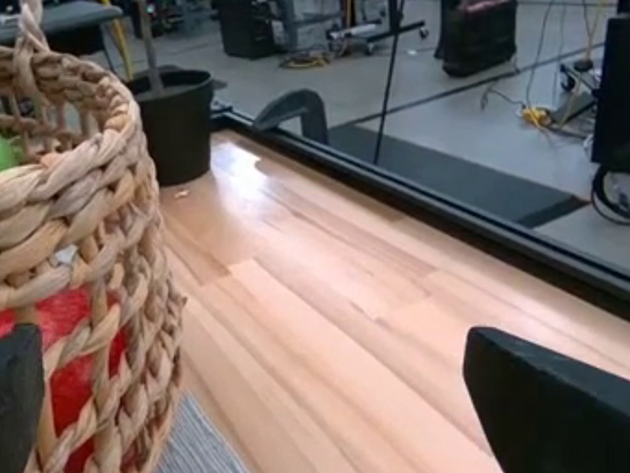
depth to the spot at pixel (x=145, y=117) - 61 centimetres.
the spot at pixel (x=621, y=448) camera range - 8 centimetres.
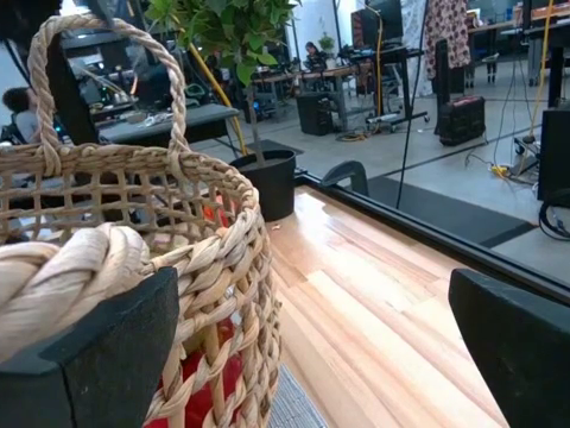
depth to the spot at pixel (x=445, y=117) - 440 centimetres.
the spot at pixel (x=523, y=408) camera range - 8 centimetres.
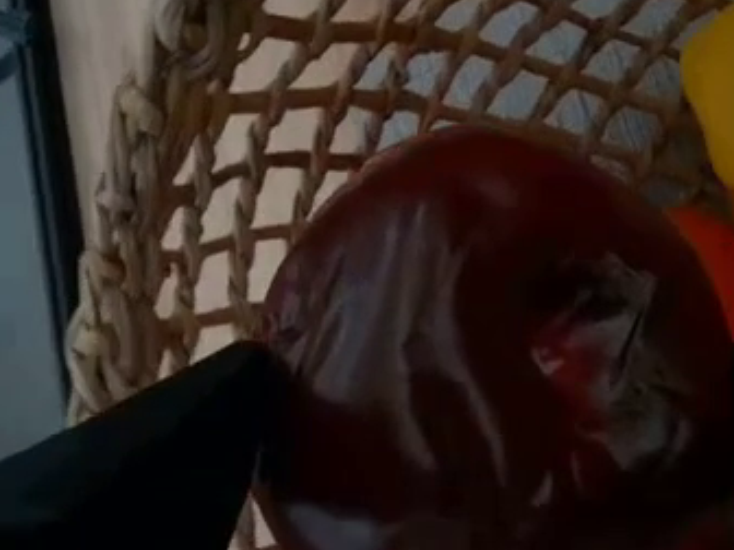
depth to the dark red apple at (x=490, y=383) - 8 centimetres.
the spot at pixel (x=619, y=5) camera range - 23 centimetres.
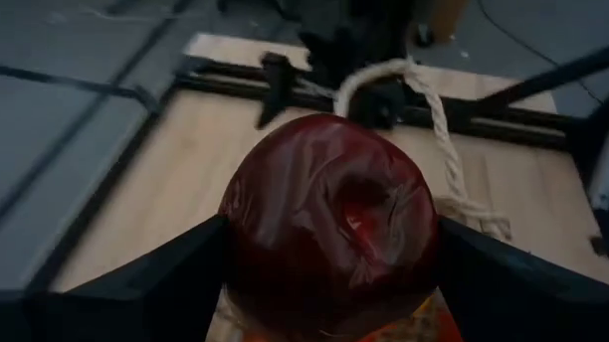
depth to the dark red apple at (x=331, y=224) - 8 centimetres.
the spot at pixel (x=526, y=136) camera range - 55 centimetres.
